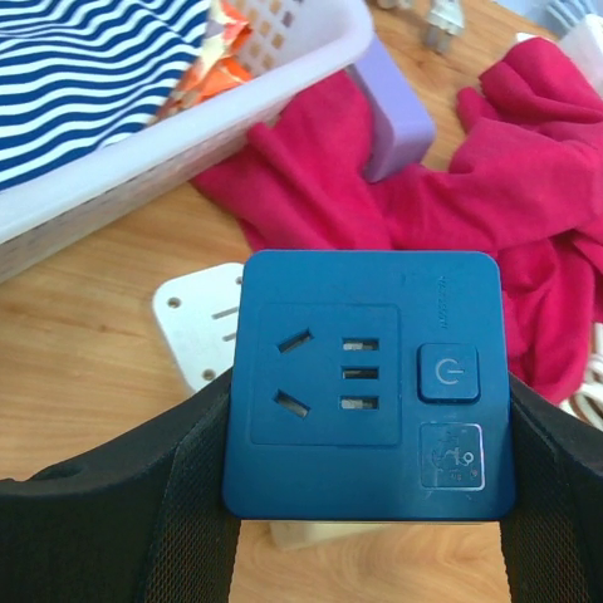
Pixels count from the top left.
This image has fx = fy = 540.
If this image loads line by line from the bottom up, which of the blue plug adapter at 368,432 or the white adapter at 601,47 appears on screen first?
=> The blue plug adapter
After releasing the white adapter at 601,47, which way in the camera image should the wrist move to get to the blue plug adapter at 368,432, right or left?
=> Left
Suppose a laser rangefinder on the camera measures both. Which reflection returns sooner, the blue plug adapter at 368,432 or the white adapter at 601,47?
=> The blue plug adapter
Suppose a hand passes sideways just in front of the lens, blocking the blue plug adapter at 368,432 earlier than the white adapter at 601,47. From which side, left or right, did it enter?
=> Left
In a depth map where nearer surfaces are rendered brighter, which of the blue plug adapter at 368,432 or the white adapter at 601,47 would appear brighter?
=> The blue plug adapter
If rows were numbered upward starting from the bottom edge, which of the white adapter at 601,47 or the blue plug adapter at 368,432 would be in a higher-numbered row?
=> The white adapter
